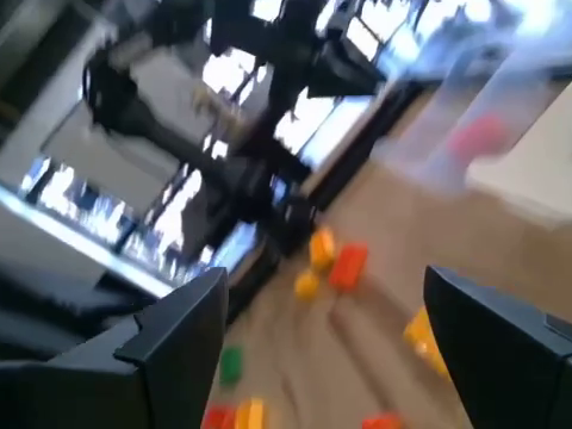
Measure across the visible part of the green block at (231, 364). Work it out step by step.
Physical size ~ 6.4 cm
Edge pixels: (231, 347), (231, 385)
Apparent size = 385 - 347 = 38 px
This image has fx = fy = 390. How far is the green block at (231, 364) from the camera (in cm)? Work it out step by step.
Depth = focal length * physical size / apparent size = 390 * 6.4 / 38 = 65.7 cm
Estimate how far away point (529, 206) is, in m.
0.293
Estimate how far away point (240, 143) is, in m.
1.075
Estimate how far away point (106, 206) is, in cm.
341.8
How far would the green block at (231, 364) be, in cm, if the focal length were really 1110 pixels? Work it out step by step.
Depth = focal length * physical size / apparent size = 1110 * 6.4 / 38 = 186.9 cm
